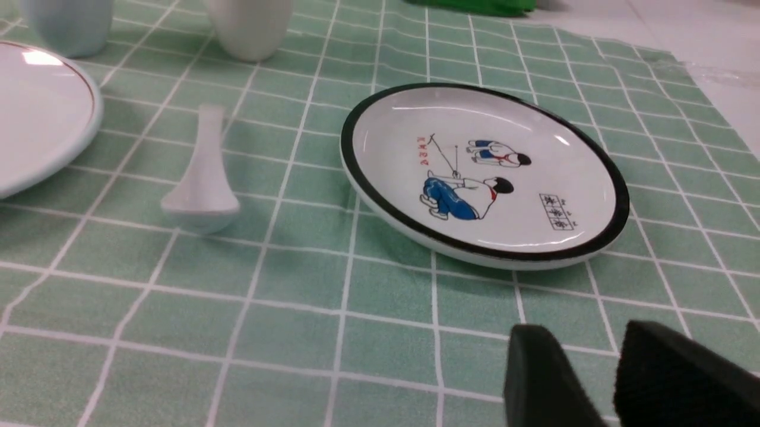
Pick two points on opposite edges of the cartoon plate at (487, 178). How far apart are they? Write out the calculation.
True size ≈ 18.6 cm
Edges: (343, 132), (626, 222)
Size in the image = √((626 - 343)² + (222 - 132)²) = 297 px
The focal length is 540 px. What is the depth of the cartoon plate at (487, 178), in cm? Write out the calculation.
Depth = focal length × true size / size in the image = 540 × 18.6 / 297 = 33.8 cm
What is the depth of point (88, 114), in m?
0.330
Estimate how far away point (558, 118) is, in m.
0.410
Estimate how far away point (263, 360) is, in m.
0.246
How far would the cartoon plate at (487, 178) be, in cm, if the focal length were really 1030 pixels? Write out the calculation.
Depth = focal length × true size / size in the image = 1030 × 18.6 / 297 = 64.5 cm
